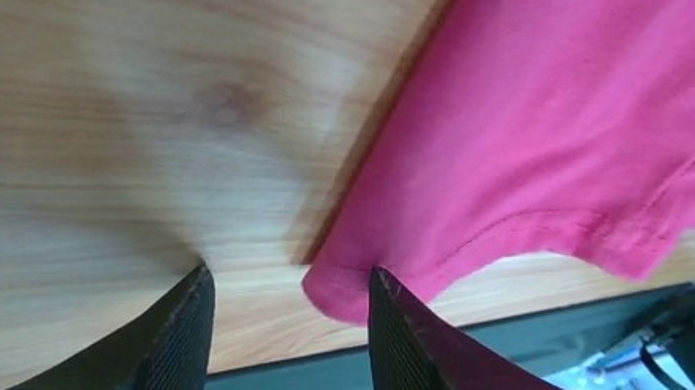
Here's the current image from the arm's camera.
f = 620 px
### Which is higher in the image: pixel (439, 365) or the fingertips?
The fingertips

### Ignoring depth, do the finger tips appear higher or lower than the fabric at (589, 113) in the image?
Lower

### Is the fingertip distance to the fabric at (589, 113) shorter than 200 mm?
Yep

